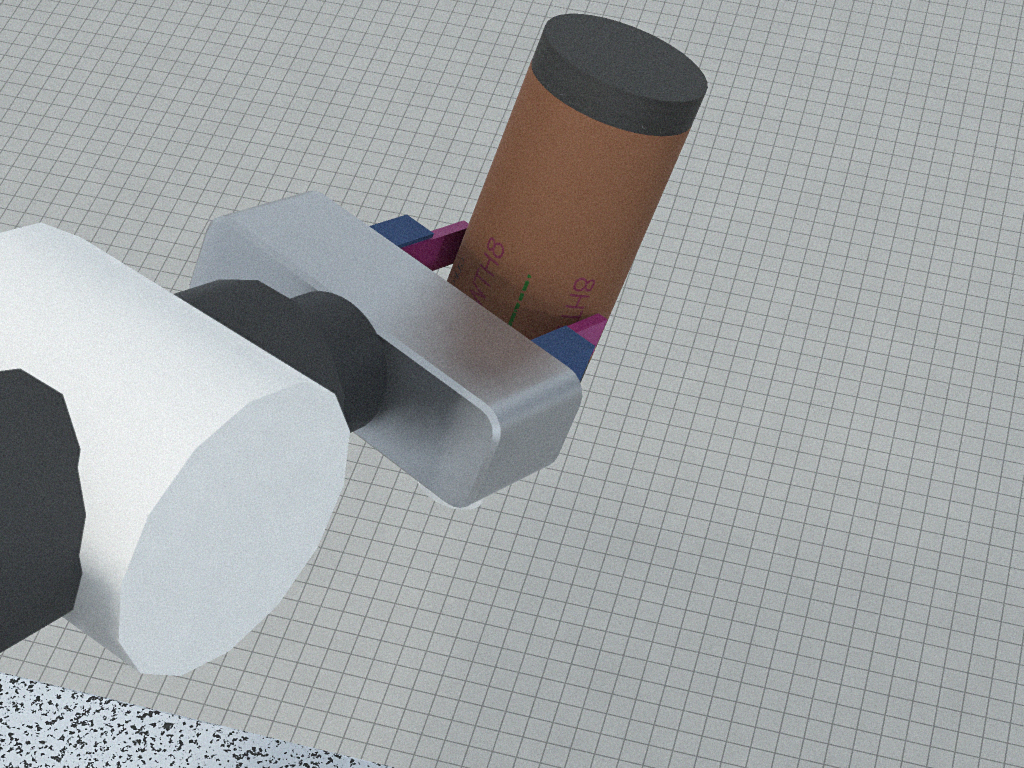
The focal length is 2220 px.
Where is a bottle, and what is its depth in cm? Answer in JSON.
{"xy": [576, 175], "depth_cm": 83.5}
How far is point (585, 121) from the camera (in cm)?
82.4
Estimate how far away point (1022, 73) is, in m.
2.786
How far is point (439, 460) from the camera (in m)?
0.780
